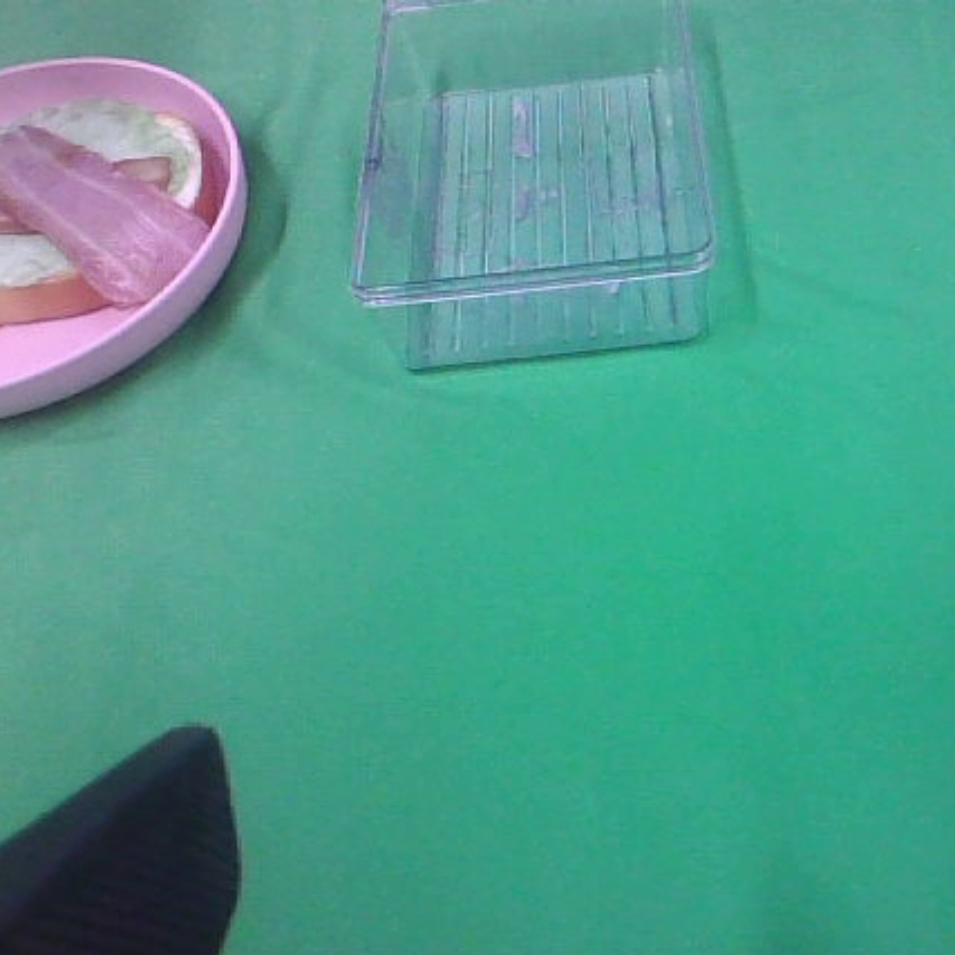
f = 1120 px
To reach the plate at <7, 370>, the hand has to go left.
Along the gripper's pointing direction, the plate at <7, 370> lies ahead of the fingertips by 33.9 cm.
